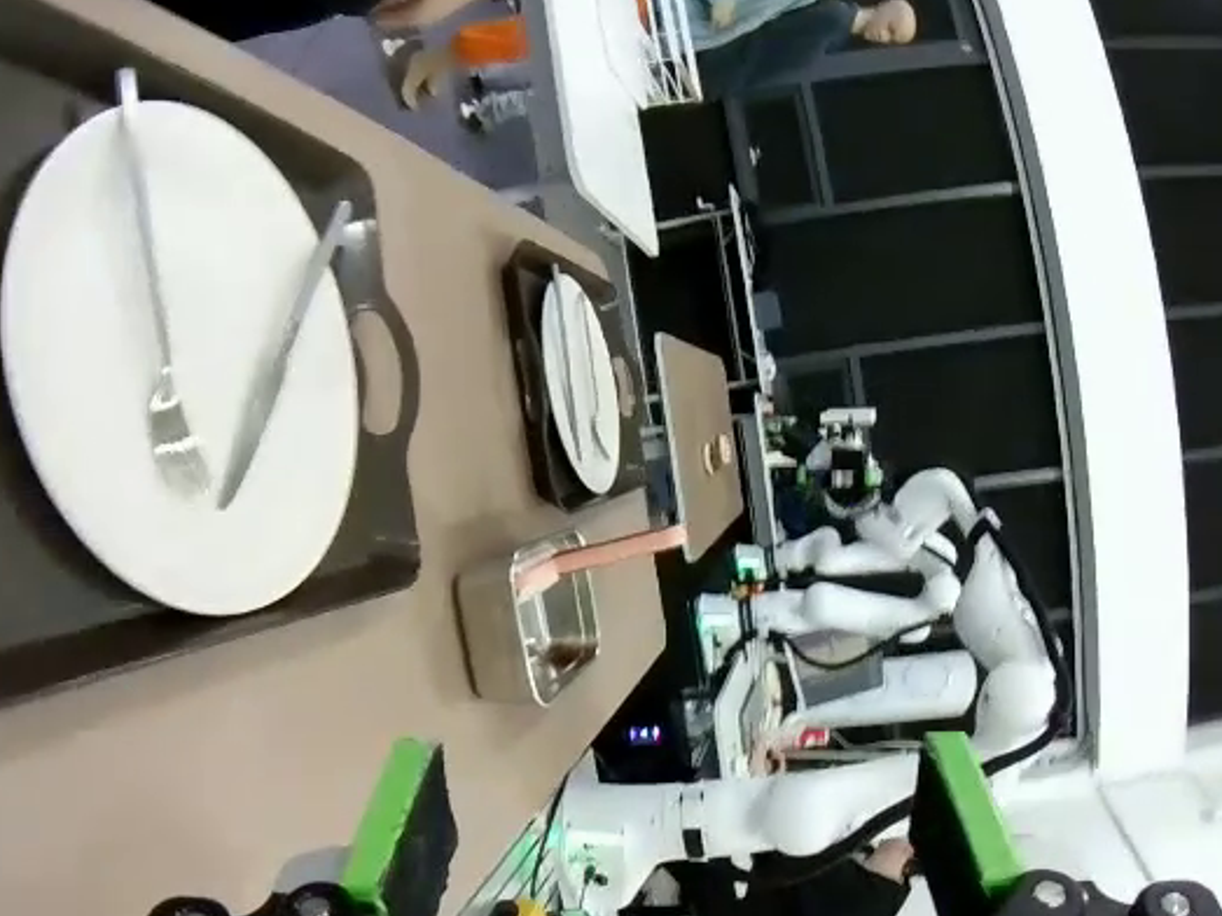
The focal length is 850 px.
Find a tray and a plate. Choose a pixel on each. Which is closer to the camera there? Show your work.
Tray: pixel (29, 618), depth ≈ 26.4 cm
Plate: pixel (594, 389), depth ≈ 100.6 cm
Comparison: 26.4 < 100.6
Answer: tray
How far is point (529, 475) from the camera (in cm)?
82.2
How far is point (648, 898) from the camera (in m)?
2.869
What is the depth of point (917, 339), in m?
4.302
